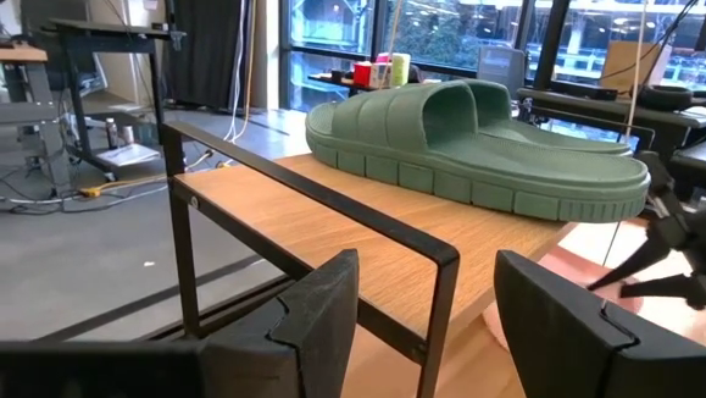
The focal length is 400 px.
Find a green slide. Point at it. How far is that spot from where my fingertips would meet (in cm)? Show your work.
Where the fingertips would meet: at (430, 268), depth ≈ 11.0 cm
Green slide: at (396, 136), depth ≈ 23.1 cm
Ahead = object depth - fingertip depth = 23.1 - 11.0 = 12.1 cm
Right of the fingertips ≈ -0.8 cm
Down from the fingertips ≈ -5.6 cm
Distance = sqrt(ahead^2 + right^2 + down^2) = sqrt(12.1^2 + (-0.8)^2 + (-5.6)^2) = 13.4 cm
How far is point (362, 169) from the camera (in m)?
0.249
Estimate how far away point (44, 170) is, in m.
2.441
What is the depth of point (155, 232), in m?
2.110
